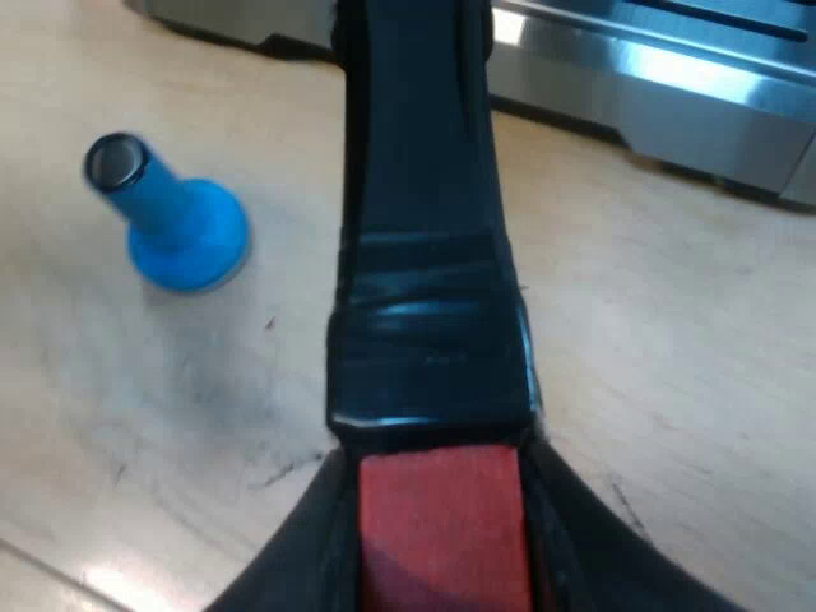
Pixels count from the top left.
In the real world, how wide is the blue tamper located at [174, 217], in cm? 7.0 centimeters
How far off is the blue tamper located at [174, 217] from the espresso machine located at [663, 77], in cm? 18.6 centimeters
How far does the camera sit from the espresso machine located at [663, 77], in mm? 276 millimeters
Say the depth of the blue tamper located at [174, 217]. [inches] 11.7 inches
